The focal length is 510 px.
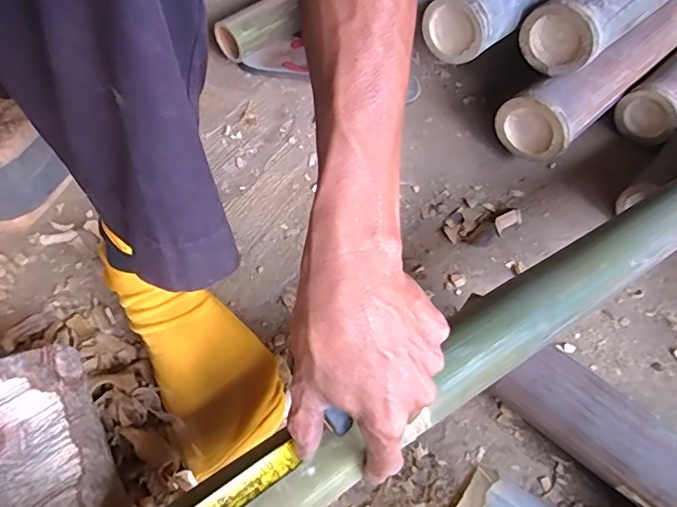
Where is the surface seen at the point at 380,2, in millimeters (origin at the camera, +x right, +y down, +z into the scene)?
(21, -124, 240)

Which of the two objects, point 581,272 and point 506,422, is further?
point 506,422

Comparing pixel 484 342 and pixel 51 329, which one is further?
pixel 51 329

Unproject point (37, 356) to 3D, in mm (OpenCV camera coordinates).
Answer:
(-207, 69, 360)

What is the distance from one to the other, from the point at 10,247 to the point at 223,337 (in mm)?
233

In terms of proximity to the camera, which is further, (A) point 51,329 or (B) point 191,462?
(A) point 51,329

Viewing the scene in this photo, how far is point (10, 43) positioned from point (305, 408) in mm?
215

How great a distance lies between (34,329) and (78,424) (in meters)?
0.13

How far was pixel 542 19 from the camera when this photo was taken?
20.26 inches

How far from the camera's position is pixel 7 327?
44.1 centimetres

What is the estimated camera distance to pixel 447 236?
0.53 m

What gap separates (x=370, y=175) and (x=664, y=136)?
481 millimetres

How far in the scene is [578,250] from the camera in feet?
1.29

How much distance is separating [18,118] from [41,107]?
0.772ft

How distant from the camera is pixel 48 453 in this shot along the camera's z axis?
334mm

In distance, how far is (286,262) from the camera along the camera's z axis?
0.49 m

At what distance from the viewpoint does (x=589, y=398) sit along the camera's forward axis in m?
0.38

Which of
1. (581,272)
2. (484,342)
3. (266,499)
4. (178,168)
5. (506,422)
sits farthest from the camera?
(506,422)

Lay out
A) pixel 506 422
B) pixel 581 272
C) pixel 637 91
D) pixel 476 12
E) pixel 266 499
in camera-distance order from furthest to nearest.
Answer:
pixel 637 91 → pixel 476 12 → pixel 506 422 → pixel 581 272 → pixel 266 499

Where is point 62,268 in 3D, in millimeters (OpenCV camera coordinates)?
(-252, 12, 471)

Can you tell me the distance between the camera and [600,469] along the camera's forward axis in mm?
382

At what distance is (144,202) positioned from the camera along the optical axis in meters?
0.22

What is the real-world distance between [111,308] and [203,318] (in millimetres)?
105
